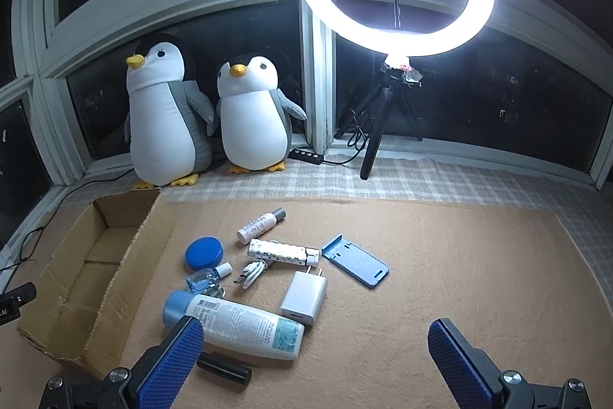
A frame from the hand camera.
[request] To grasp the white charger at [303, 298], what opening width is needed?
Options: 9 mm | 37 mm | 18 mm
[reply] 37 mm
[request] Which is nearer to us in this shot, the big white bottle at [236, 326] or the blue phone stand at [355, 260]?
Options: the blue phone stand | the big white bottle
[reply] the big white bottle
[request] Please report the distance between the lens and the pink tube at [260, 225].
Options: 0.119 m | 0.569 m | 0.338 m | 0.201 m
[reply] 0.338 m
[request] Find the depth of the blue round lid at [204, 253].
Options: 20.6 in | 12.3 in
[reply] 12.3 in
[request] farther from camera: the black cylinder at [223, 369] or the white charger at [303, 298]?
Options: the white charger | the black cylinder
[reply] the white charger
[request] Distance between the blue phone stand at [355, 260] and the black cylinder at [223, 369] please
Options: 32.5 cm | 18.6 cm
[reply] 18.6 cm
